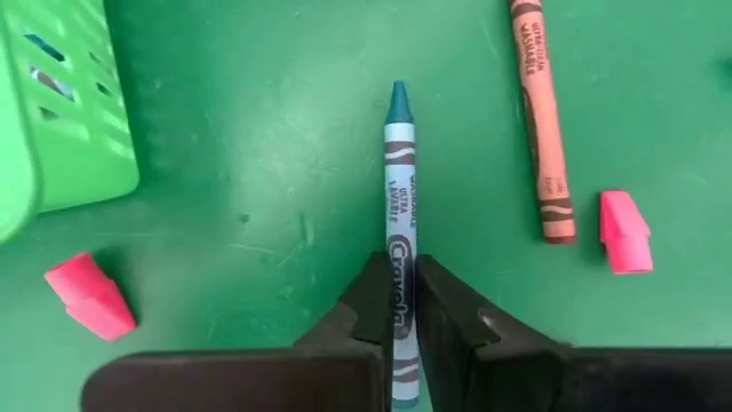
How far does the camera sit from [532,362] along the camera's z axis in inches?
1.58

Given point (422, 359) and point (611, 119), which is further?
point (611, 119)

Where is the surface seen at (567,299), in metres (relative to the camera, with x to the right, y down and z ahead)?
(0.061, 0.028, 0.114)

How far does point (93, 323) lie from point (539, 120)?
0.134 metres

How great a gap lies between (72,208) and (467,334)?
105 millimetres

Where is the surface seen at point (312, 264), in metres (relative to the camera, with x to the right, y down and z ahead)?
(-0.016, 0.016, 0.106)

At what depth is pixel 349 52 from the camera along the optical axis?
10.5 centimetres

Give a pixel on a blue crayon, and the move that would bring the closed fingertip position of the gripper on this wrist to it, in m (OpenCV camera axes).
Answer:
(399, 172), offset (-0.002, -0.029, -0.011)

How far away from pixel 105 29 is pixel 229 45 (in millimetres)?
33

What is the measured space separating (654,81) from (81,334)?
184 millimetres

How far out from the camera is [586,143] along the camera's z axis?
113 mm

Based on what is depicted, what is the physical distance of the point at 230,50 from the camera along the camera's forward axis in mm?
102

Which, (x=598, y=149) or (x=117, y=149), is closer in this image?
(x=117, y=149)

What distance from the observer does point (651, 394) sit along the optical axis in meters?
0.036

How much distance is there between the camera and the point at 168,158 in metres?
0.101

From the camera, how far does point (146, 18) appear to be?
0.099 meters

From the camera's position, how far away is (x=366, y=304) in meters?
0.073
